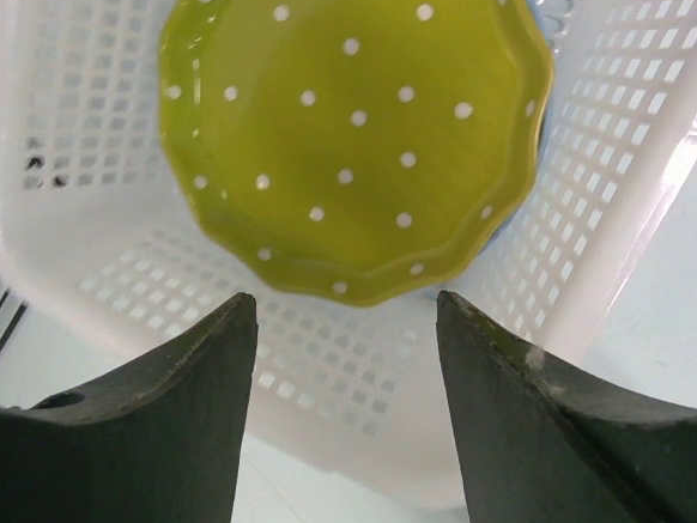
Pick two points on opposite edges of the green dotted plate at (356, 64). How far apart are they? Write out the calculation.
Real span ≈ 19.0 cm
Opposite edges: (161, 129), (538, 129)
Span in the image = 538 − 161 = 377 px
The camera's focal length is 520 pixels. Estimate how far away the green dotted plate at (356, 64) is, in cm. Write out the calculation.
Depth = focal length × real span / span in the image = 520 × 19.0 / 377 = 26.2 cm
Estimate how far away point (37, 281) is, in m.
0.25
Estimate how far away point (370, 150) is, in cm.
25.9
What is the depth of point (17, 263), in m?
0.25
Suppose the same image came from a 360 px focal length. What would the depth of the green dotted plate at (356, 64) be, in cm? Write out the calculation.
Depth = focal length × real span / span in the image = 360 × 19.0 / 377 = 18.1 cm
